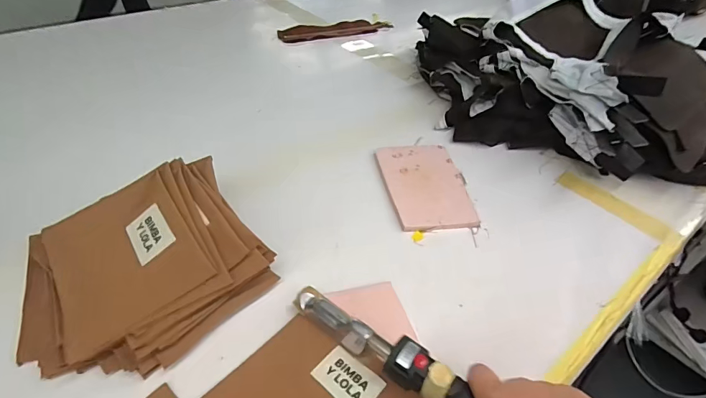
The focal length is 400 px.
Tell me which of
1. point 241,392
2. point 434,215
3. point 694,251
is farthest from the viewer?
point 694,251

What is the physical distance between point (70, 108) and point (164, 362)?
969 millimetres

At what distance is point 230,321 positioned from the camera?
1.327ft

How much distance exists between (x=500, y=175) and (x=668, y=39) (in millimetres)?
388

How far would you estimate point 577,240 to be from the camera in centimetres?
52.4

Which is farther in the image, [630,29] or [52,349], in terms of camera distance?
[630,29]

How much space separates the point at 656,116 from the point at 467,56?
1.109ft

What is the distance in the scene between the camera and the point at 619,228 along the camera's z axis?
53.8 centimetres

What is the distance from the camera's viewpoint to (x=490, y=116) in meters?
0.67

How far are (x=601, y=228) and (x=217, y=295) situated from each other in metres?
0.49

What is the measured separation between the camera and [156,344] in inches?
13.97

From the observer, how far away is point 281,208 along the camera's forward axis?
0.53 meters

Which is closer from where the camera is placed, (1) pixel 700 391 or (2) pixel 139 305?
(2) pixel 139 305

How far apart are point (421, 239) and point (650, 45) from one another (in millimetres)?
538

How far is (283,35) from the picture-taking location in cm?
99.4

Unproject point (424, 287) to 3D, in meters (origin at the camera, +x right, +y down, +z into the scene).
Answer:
(0.080, 0.099, 0.454)

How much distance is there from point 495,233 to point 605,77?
0.27 m

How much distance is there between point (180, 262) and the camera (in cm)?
39.2

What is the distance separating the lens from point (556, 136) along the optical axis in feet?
2.06

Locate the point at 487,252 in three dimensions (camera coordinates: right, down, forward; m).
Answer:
(0.168, 0.067, 0.502)

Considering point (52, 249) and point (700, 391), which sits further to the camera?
point (700, 391)

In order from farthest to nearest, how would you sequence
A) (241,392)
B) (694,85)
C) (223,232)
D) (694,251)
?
(694,251)
(694,85)
(223,232)
(241,392)

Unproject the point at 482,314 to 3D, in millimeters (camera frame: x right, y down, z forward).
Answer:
(141, 125, 435)
